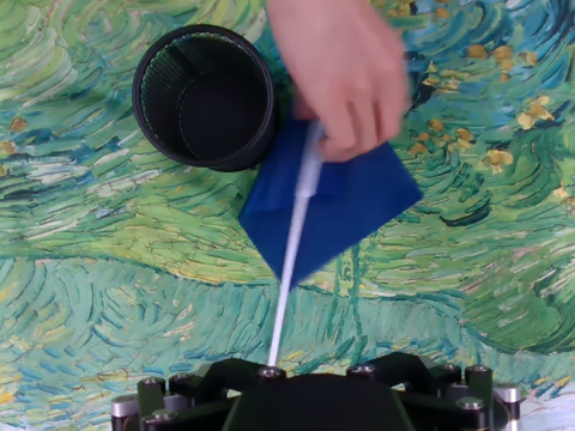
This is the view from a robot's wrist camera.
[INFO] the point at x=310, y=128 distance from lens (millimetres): 395
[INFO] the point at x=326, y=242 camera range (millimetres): 419
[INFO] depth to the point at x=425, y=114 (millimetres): 429
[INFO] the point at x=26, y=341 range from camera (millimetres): 442
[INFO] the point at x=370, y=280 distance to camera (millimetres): 431
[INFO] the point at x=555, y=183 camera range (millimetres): 424
